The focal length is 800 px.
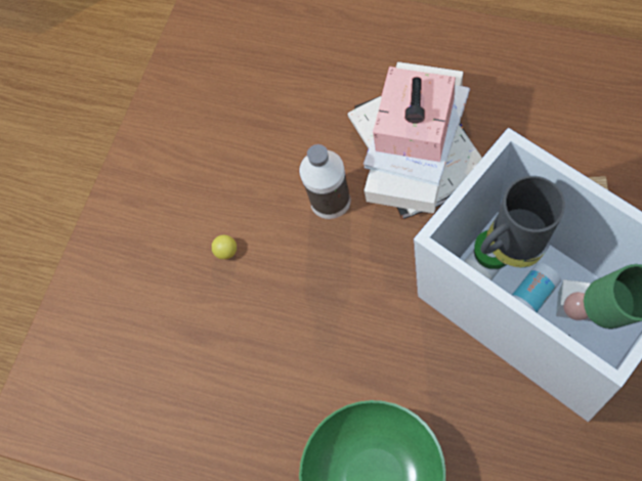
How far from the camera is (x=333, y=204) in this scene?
1.224 meters

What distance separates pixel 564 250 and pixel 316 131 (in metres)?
0.448

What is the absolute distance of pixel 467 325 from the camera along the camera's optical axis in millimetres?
1139

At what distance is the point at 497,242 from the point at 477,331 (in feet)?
0.466

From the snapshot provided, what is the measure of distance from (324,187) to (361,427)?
13.68 inches

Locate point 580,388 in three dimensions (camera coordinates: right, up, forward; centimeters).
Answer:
(33.0, -18.9, 100.3)

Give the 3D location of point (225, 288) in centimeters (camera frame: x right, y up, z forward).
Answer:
(-14.7, -7.4, 124.7)

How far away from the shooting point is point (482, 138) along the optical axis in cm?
128.9

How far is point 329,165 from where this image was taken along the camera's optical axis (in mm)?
1158

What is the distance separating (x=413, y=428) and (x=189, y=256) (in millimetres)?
446

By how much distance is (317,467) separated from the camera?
43.26 inches

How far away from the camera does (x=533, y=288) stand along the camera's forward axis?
1131 millimetres

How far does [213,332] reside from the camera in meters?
1.222

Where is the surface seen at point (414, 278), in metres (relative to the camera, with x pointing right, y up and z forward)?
(0.142, -0.058, 1.211)

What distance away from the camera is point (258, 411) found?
116.4 centimetres

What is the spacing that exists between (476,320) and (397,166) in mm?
269

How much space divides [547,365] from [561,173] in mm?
250

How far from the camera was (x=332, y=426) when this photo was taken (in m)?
1.106
